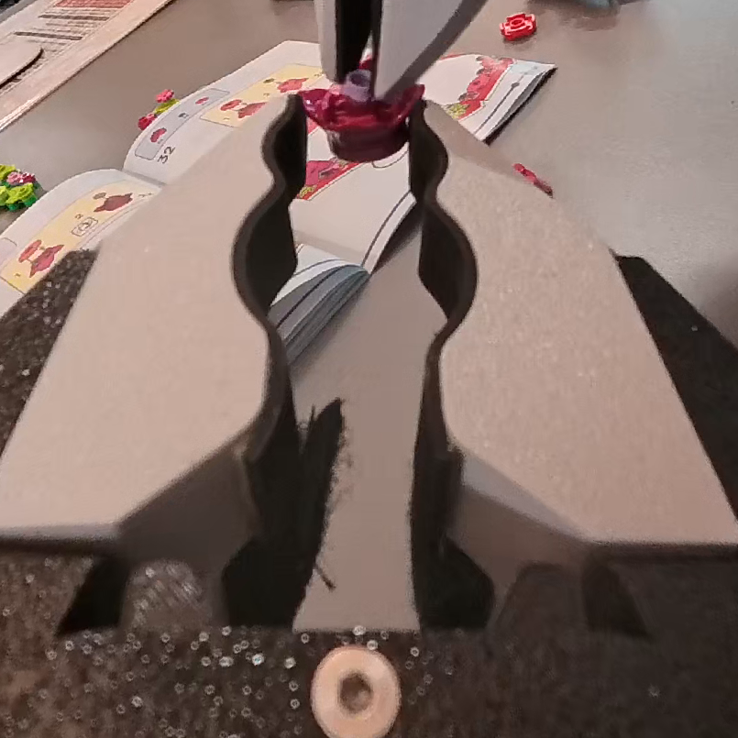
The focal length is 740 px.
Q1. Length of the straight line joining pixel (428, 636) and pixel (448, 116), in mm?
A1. Approximately 83mm

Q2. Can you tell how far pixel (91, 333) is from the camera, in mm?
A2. Approximately 84mm

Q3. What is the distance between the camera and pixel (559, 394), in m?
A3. Approximately 0.080m

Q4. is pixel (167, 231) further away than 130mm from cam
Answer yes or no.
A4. No

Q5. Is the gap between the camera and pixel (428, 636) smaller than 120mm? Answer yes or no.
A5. Yes

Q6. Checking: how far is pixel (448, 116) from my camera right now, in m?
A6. Approximately 0.117m

